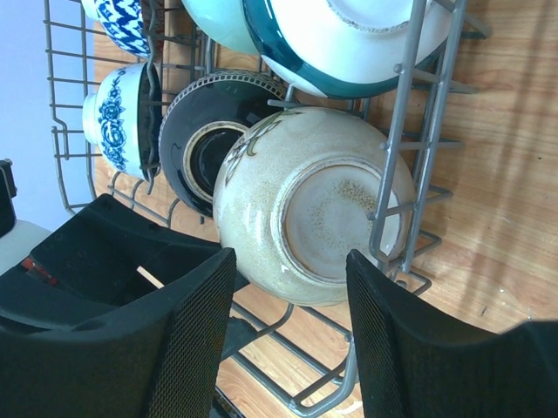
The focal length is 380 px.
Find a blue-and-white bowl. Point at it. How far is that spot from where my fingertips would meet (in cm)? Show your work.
Where the fingertips would meet: pixel (290, 256), depth: about 14.9 cm
Blue-and-white bowl: pixel (122, 121), depth: about 32.3 cm
Ahead = object depth - fingertip depth = 32.3 - 14.9 = 17.4 cm
Right of the fingertips: about -15.2 cm
Down from the fingertips: about -9.3 cm
Straight-line distance = sqrt(ahead^2 + right^2 + down^2) = sqrt(17.4^2 + (-15.2)^2 + (-9.3)^2) = 24.9 cm
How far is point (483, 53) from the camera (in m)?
0.203
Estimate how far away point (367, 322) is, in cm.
9.6
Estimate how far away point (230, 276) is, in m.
0.133
